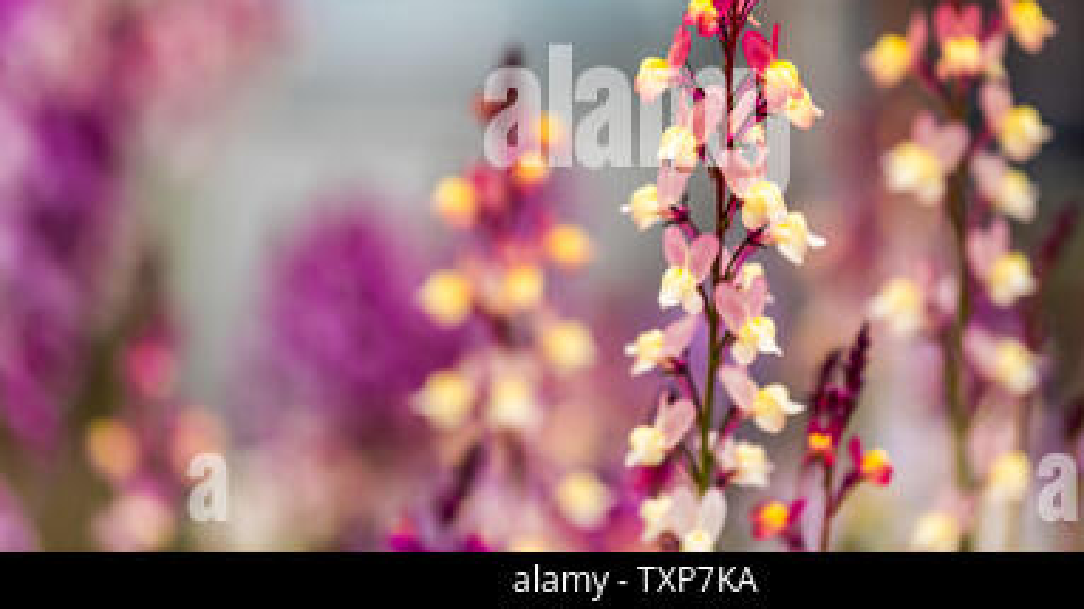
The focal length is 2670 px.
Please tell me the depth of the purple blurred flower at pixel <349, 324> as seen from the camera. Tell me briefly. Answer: Roughly 73.3 centimeters.
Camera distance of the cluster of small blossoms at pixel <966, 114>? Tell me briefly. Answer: 48.2 centimeters.
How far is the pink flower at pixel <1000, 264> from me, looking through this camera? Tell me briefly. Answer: Looks like 48.5 centimeters.
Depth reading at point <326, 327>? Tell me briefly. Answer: Roughly 73.2 centimeters.
